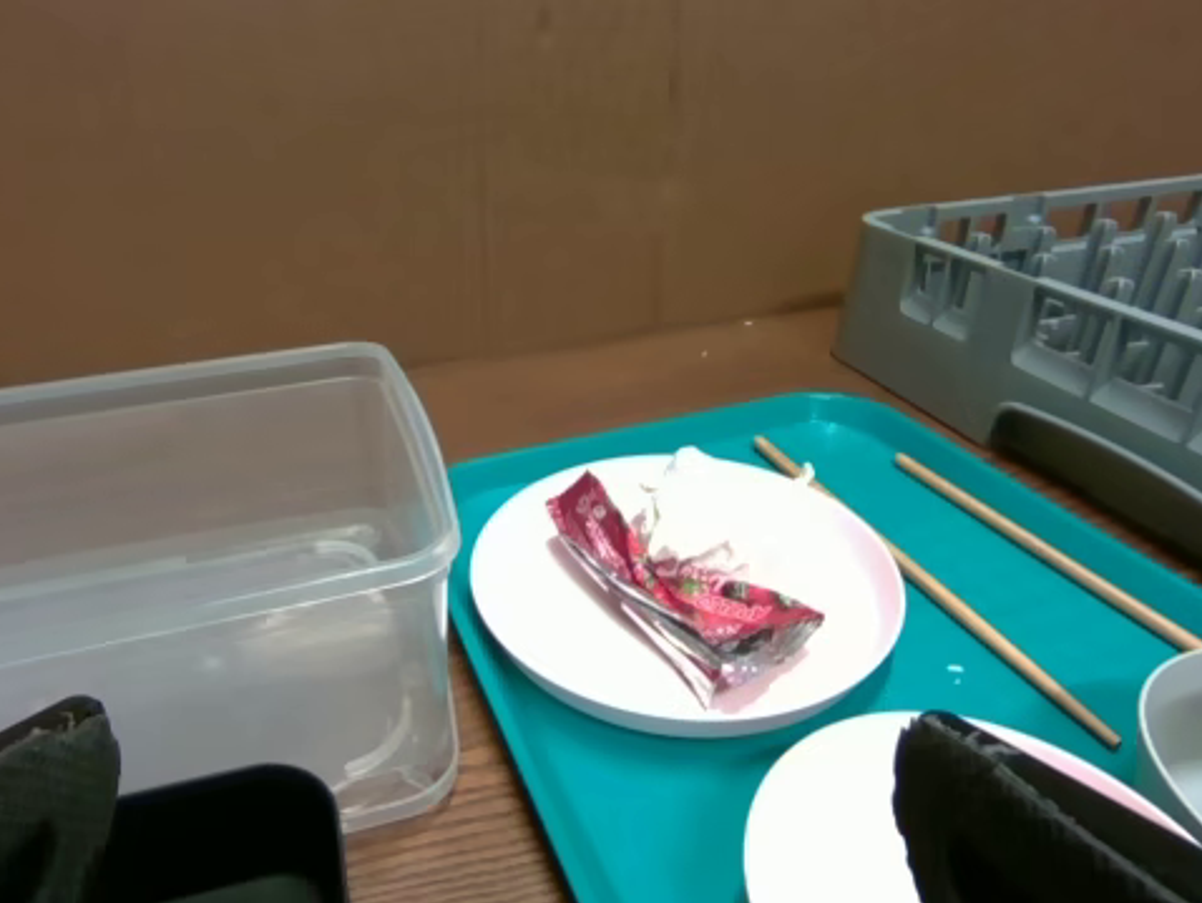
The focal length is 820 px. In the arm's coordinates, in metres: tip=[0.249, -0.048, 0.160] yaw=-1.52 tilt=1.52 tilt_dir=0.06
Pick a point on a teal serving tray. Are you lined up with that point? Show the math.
Teal serving tray: pixel (639, 796)
Where the gripper would land if it went straight down: below the image
Offset right in the image ~ 0.040 m
Offset up in the image ~ 0.125 m
Image right, in the arm's axes = (cos(yaw), sin(yaw)) = (cos(-1.52), sin(-1.52)) = (0.051, -0.999)
Image up, in the arm's axes = (-sin(yaw), cos(yaw)) = (0.999, 0.051)
Move = offset right * image right + offset up * image up = 0.040 * (0.051, -0.999) + 0.125 * (0.999, 0.051) = (0.127, -0.034) m
Target = tip + move = (0.249, -0.048) + (0.127, -0.034) = (0.376, -0.082) m
Distance to move = sqrt(0.127**2 + (-0.034)**2) = 0.131 m
Lined up (within 0.02 m)? 0.131 >= 0.02, so no
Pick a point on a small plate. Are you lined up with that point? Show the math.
Small plate: pixel (549, 617)
Where the gripper would land if it went straight down: below the image
Offset right in the image ~ 0.012 m
Offset up in the image ~ 0.212 m
Image right, in the arm's axes = (cos(yaw), sin(yaw)) = (cos(-1.52), sin(-1.52)) = (0.051, -0.999)
Image up, in the arm's axes = (-sin(yaw), cos(yaw)) = (0.999, 0.051)
Move = offset right * image right + offset up * image up = 0.012 * (0.051, -0.999) + 0.212 * (0.999, 0.051) = (0.212, -0.001) m
Target = tip + move = (0.249, -0.048) + (0.212, -0.001) = (0.461, -0.049) m
Distance to move = sqrt(0.212**2 + (-0.001)**2) = 0.212 m
Lined up (within 0.02 m)? 0.212 >= 0.02, so no
